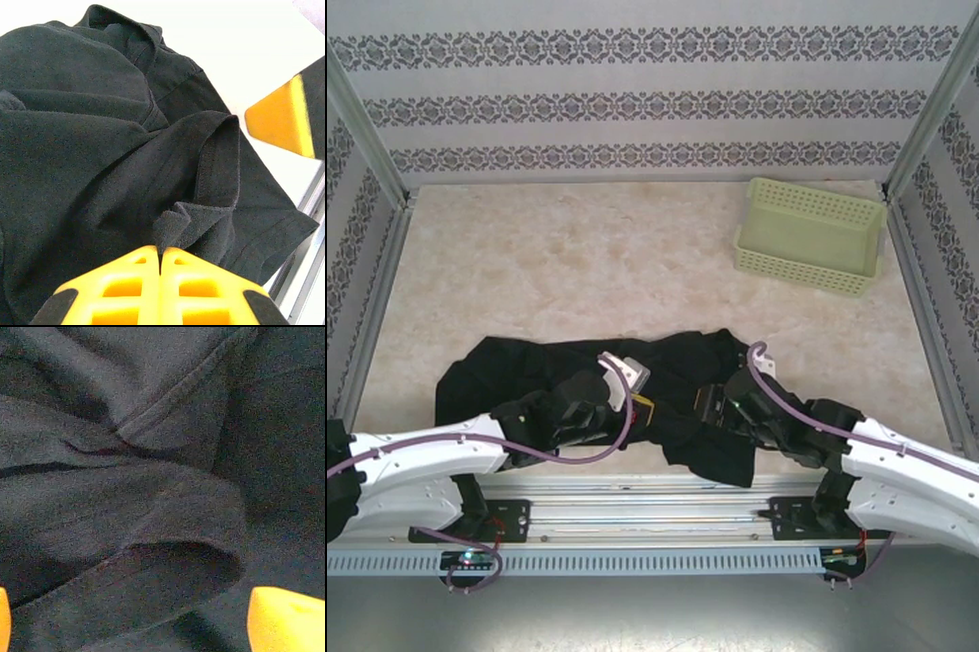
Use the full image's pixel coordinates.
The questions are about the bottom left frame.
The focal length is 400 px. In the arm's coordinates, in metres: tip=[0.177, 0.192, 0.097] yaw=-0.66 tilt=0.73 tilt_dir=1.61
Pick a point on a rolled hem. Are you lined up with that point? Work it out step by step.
Rolled hem: at (136, 554)
Where the gripper would land if lowered vertically: (181, 581)
Offset right in the picture ~ -0.013 m
Offset up in the picture ~ 0.008 m
Picture right, in the arm's axes = (cos(yaw), sin(yaw)) = (cos(-0.66), sin(-0.66)) = (0.790, -0.613)
Picture up, in the arm's axes = (-sin(yaw), cos(yaw)) = (0.613, 0.790)
Move = offset right * picture right + offset up * picture up = -0.013 * (0.790, -0.613) + 0.008 * (0.613, 0.790) = (-0.005, 0.014) m
Target = tip + move = (0.177, 0.192) + (-0.005, 0.014) = (0.172, 0.206) m
Length of the move = sqrt((-0.005)**2 + 0.014**2) = 0.015 m
Lined up (within 0.02 m)? 0.015 < 0.02, so yes
